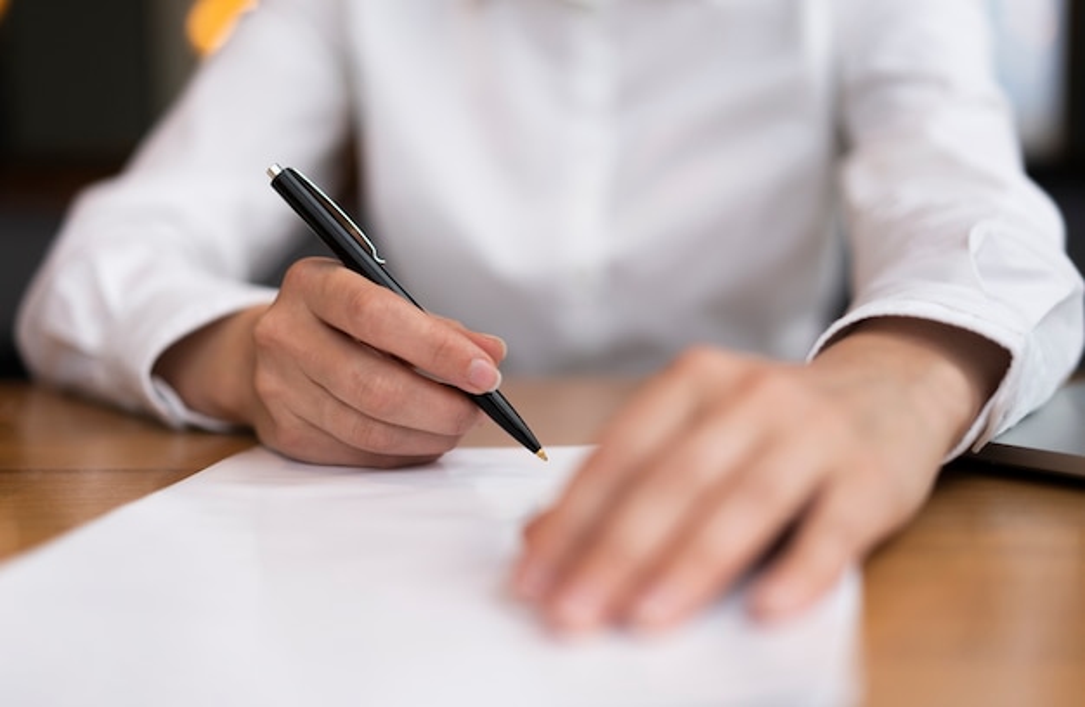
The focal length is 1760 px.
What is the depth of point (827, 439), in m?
0.43
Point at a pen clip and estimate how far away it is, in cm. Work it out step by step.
Position in the image: (340, 215)
Endpoints: (292, 168), (383, 264)
Span in the image = √((383 - 292)² + (264 - 168)²) = 132 px
True span ≈ 4.1 cm
Depth = focal length × true span / span in the image = 1760 × 4.1 / 132 = 54.7 cm
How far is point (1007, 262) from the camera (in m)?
0.60
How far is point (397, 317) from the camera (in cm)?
52.0
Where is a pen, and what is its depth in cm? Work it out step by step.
Position in the image: (375, 272)
Endpoints: (274, 165), (545, 460)
Span in the image = √((545 - 274)² + (460 - 165)²) = 401 px
True span ≈ 12.3 cm
Depth = focal length × true span / span in the image = 1760 × 12.3 / 401 = 54.0 cm
